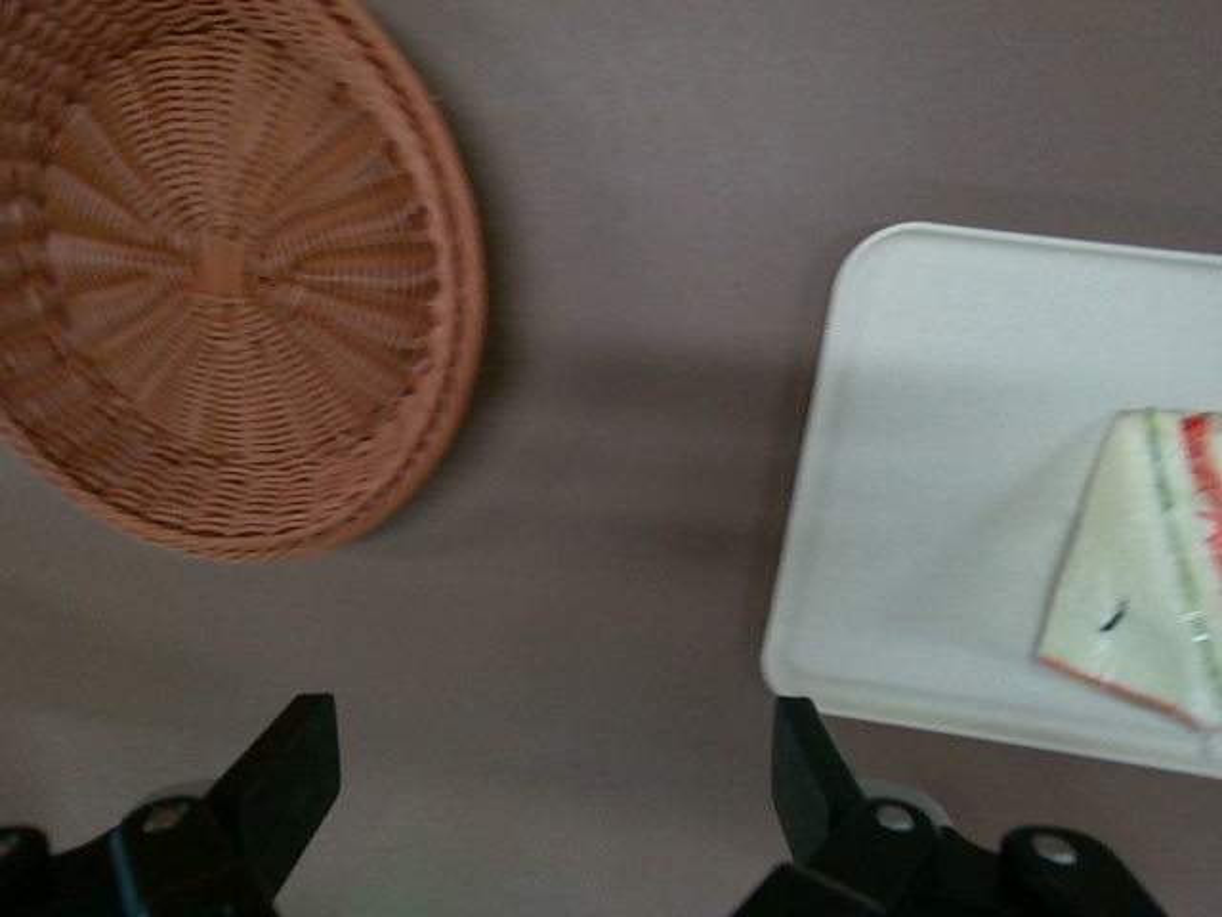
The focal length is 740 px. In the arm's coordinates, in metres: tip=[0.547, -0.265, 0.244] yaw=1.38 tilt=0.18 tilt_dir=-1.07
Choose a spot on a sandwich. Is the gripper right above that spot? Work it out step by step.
Sandwich: pixel (1135, 574)
Where the gripper would land: (652, 441)
Gap right in the picture ~ 0.243 m
Gap up in the picture ~ -0.059 m
Picture right, in the arm's axes = (cos(yaw), sin(yaw)) = (cos(1.38), sin(1.38)) = (0.190, 0.982)
Picture up, in the arm's axes = (-sin(yaw), cos(yaw)) = (-0.982, 0.190)
Move = gap right * picture right + gap up * picture up = 0.243 * (0.190, 0.982) + (-0.059) * (-0.982, 0.190) = (0.104, 0.227) m
Target = tip + move = (0.547, -0.265) + (0.104, 0.227) = (0.651, -0.038) m
Length of the move = sqrt(0.104**2 + 0.227**2) = 0.250 m
Lined up (within 0.02 m)? 0.250 >= 0.02, so no
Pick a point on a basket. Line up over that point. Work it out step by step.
Basket: pixel (210, 285)
Where the gripper would land: (652, 441)
Gap right in the picture ~ -0.231 m
Gap up in the picture ~ 0.084 m
Picture right, in the arm's axes = (cos(yaw), sin(yaw)) = (cos(1.38), sin(1.38)) = (0.190, 0.982)
Picture up, in the arm's axes = (-sin(yaw), cos(yaw)) = (-0.982, 0.190)
Move = gap right * picture right + gap up * picture up = -0.231 * (0.190, 0.982) + 0.084 * (-0.982, 0.190) = (-0.126, -0.211) m
Target = tip + move = (0.547, -0.265) + (-0.126, -0.211) = (0.421, -0.476) m
Length of the move = sqrt((-0.126)**2 + (-0.211)**2) = 0.246 m
Lined up already (within 0.02 m)? 0.246 >= 0.02, so no
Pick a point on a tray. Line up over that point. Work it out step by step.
Tray: pixel (915, 497)
Where the gripper would land: (652, 441)
Gap right in the picture ~ 0.137 m
Gap up in the picture ~ -0.027 m
Picture right, in the arm's axes = (cos(yaw), sin(yaw)) = (cos(1.38), sin(1.38)) = (0.190, 0.982)
Picture up, in the arm's axes = (-sin(yaw), cos(yaw)) = (-0.982, 0.190)
Move = gap right * picture right + gap up * picture up = 0.137 * (0.190, 0.982) + (-0.027) * (-0.982, 0.190) = (0.053, 0.129) m
Target = tip + move = (0.547, -0.265) + (0.053, 0.129) = (0.600, -0.136) m
Length of the move = sqrt(0.053**2 + 0.129**2) = 0.139 m
Lined up already (within 0.02 m)? 0.139 >= 0.02, so no
